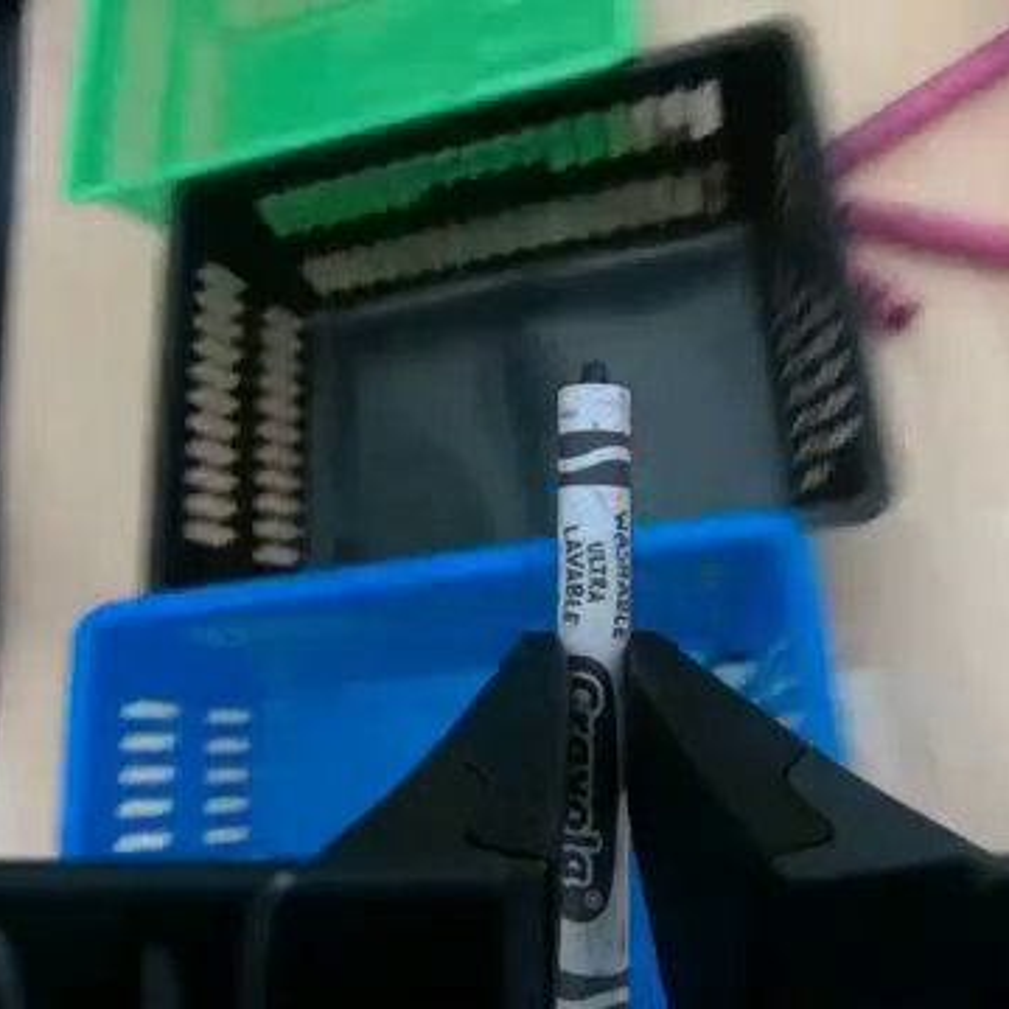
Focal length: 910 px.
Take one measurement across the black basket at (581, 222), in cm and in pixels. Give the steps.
Actual size ≈ 15.3 cm
Edges: (168, 334), (841, 271)
Size in pixels = √((841 − 168)² + (334 − 271)²) = 676 px
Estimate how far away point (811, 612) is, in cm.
15.0
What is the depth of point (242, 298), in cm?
23.8
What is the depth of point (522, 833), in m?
0.061
